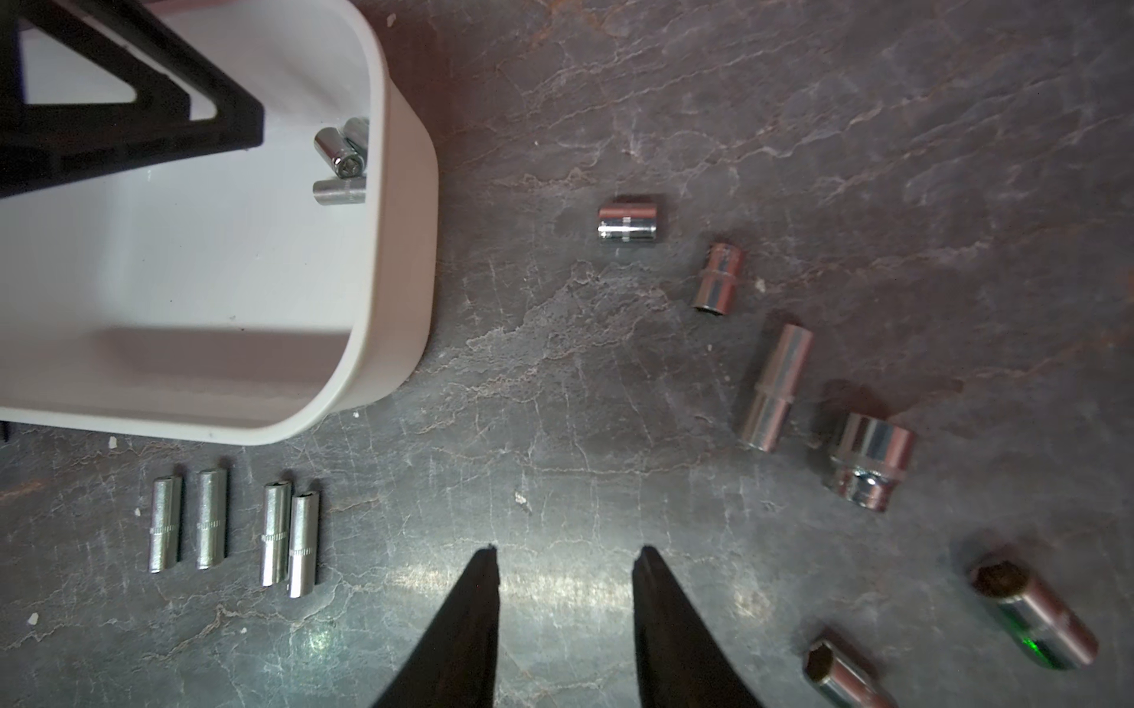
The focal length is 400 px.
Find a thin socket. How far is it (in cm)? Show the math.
Location: (781, 372)
Endpoints: (753, 447), (800, 327)
Size in pixels = √((800 − 753)² + (447 − 327)²) = 129 px
True size ≈ 4.8 cm
Depth = focal length × true size ÷ size in pixels = 400 × 4.8 ÷ 129 = 14.9 cm
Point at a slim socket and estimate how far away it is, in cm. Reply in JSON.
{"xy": [214, 478], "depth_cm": 21.4}
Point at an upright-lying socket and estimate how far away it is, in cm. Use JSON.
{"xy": [305, 505], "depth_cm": 20.6}
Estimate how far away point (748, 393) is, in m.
0.169
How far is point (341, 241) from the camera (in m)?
0.211
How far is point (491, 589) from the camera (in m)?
0.087
